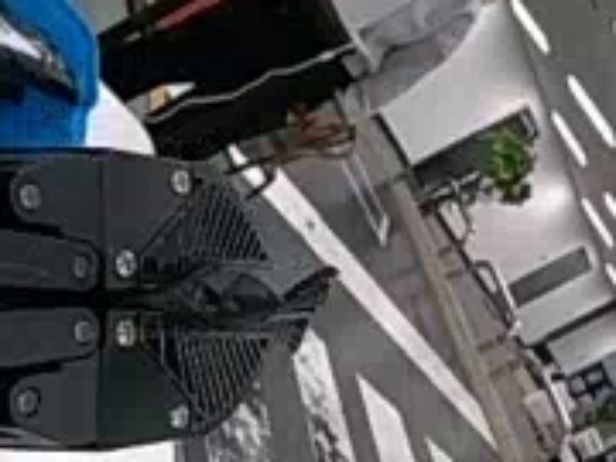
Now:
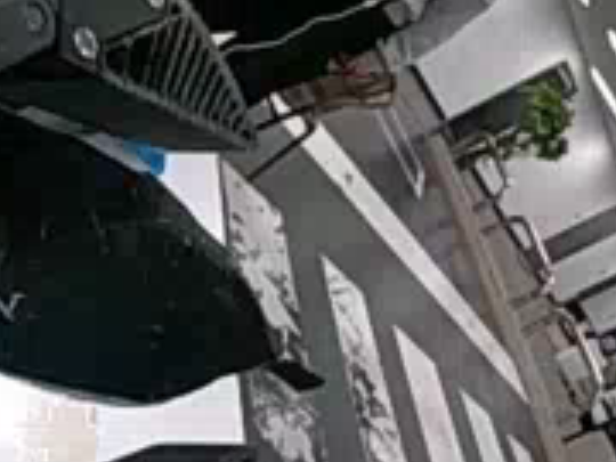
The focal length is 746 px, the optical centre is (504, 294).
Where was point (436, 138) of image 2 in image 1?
[400, 184]
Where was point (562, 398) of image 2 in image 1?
[531, 443]
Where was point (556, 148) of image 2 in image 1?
[519, 193]
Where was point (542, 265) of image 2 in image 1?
[508, 308]
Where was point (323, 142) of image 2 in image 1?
[284, 190]
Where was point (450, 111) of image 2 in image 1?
[414, 156]
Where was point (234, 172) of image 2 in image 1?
hidden
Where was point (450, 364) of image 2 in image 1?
[415, 413]
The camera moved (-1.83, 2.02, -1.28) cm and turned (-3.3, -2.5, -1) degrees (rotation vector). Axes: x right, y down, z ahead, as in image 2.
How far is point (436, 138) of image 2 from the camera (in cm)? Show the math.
In image 1: (400, 184)
Lens distortion: small
Without the rotation = (400, 184) rotated by (3.3, 2.5, 1) degrees = (434, 139)
Shift in x = 434 - 436 = -2 px, too small to triangulate
Depth by eye ≈ 873.2 cm
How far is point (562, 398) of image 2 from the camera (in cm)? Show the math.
In image 1: (531, 443)
Lens distortion: small
Without the rotation = (531, 443) rotated by (3.3, 2.5, 1) degrees = (561, 400)
Shift in y = 400 - 398 = 2 px, too small to triangulate
Depth by eye ≈ 792.8 cm
